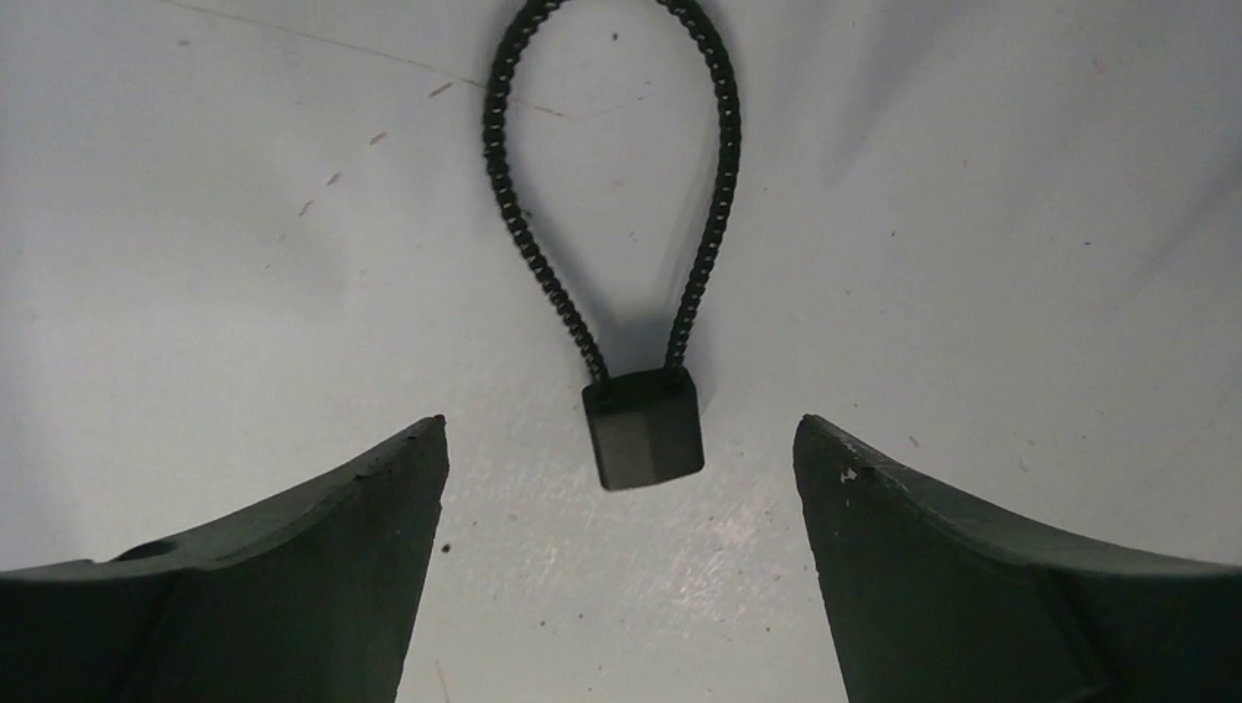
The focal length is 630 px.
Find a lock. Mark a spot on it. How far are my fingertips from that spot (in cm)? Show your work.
Where the fingertips would meet: pixel (618, 433), depth ≈ 14.9 cm
Lock: pixel (640, 403), depth ≈ 18.1 cm
Ahead = object depth - fingertip depth = 18.1 - 14.9 = 3.2 cm
Right of the fingertips ≈ 0.6 cm
Down from the fingertips ≈ -0.4 cm
Total distance = √(ahead² + right² + down²) = √(3.2² + 0.6² + (-0.4)²) = 3.3 cm
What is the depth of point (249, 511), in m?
0.09
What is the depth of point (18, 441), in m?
0.19
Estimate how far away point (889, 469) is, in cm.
10.6
